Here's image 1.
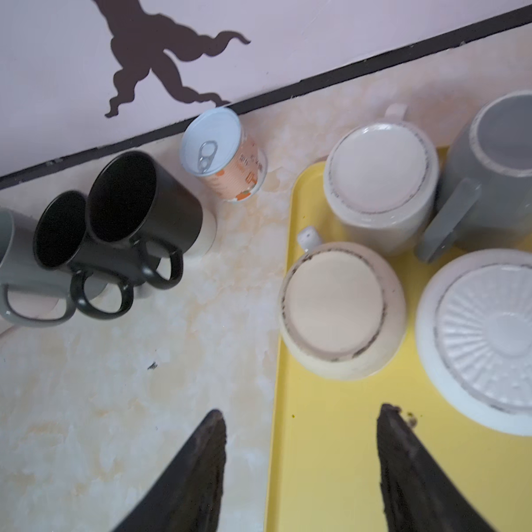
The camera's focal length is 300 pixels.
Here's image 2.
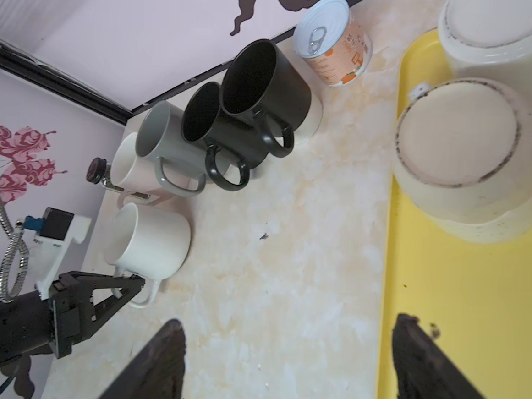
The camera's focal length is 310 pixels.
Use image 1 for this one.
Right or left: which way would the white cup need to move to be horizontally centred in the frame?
left
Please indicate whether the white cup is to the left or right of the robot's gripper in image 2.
left
